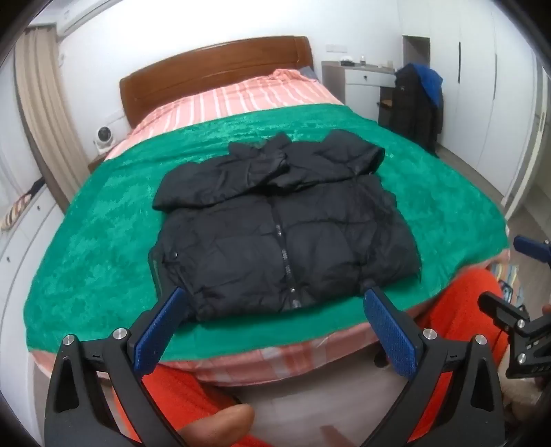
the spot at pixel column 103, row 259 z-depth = 48.1 cm
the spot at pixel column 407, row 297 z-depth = 37.1 cm
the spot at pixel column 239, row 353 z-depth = 33.3 cm
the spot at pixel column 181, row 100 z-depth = 169.3 cm
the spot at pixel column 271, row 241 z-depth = 41.3 cm
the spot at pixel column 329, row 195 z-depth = 48.3 cm
